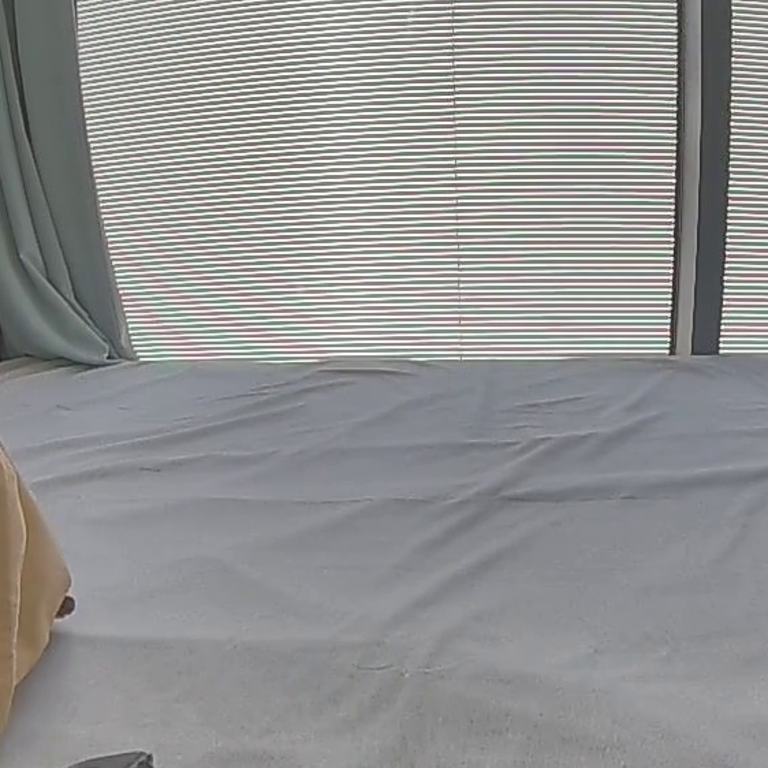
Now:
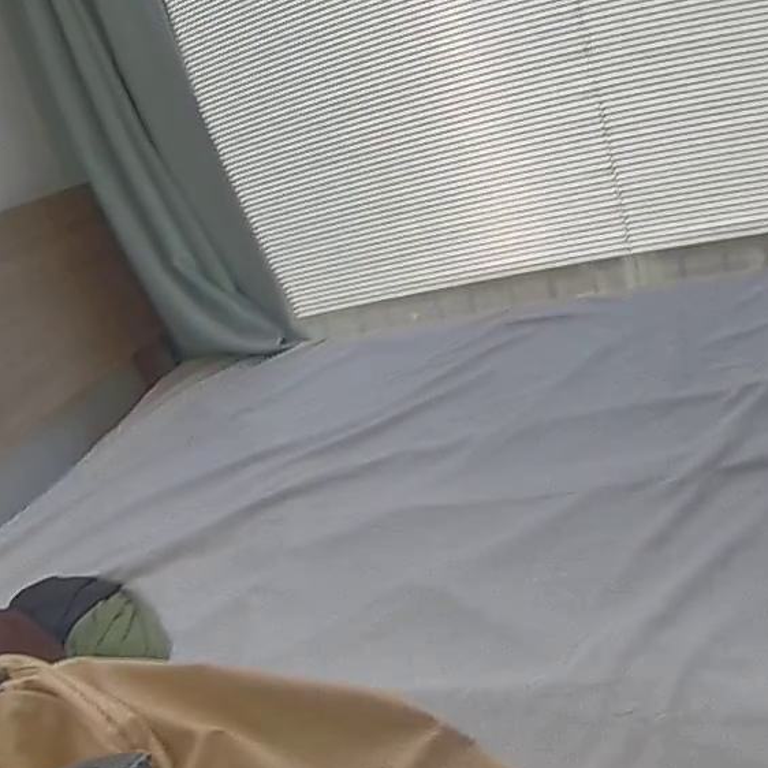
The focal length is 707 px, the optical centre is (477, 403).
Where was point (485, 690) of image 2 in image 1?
[253, 642]
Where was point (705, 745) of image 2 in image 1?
[452, 695]
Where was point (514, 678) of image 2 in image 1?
[282, 634]
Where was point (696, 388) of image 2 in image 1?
[489, 438]
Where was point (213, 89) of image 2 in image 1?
[99, 101]
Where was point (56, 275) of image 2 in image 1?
out of view
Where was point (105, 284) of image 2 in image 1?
out of view
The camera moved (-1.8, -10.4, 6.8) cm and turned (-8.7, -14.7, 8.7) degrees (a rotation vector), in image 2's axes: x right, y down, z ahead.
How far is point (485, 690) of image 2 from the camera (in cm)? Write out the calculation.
In image 1: (253, 642)
Lens distortion: too large to triangulate
Depth ≈ 54.3 cm
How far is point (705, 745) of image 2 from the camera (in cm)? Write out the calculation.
In image 1: (452, 695)
Lens distortion: too large to triangulate
Depth ≈ 44.1 cm
